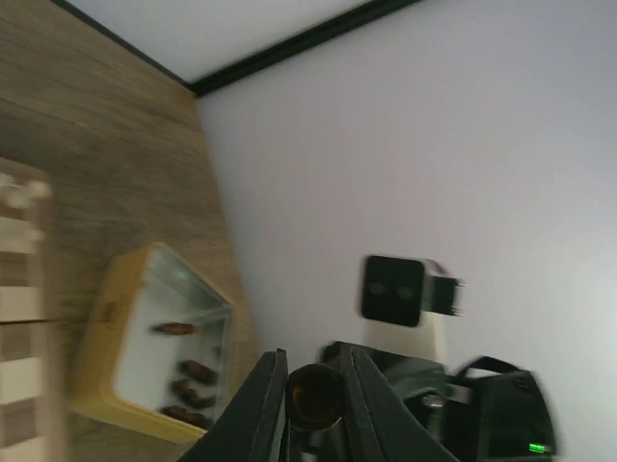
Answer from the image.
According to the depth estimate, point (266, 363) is 3 in from the camera.
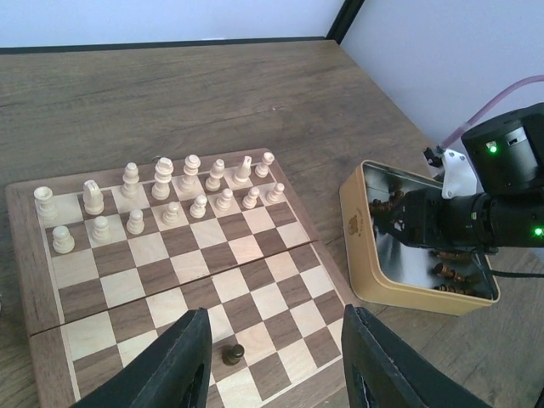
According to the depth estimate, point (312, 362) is 12 in from the camera.
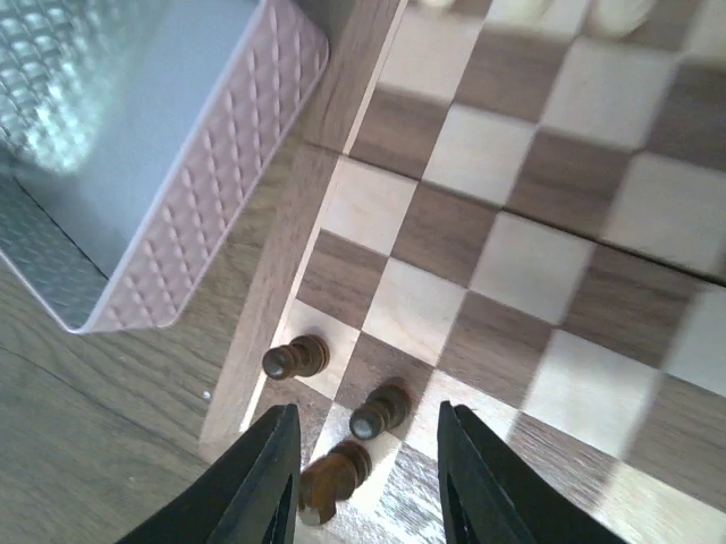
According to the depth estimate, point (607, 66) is 5 in from the camera.
